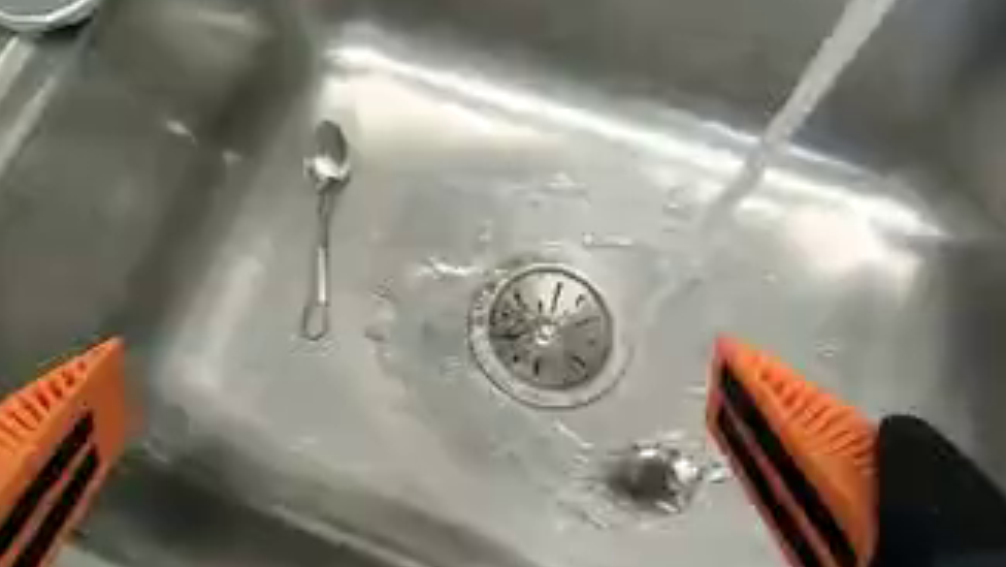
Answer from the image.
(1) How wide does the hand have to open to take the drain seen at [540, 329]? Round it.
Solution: 0.10 m
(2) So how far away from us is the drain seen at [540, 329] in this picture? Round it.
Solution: 0.51 m
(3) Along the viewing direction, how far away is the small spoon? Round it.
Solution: 0.55 m
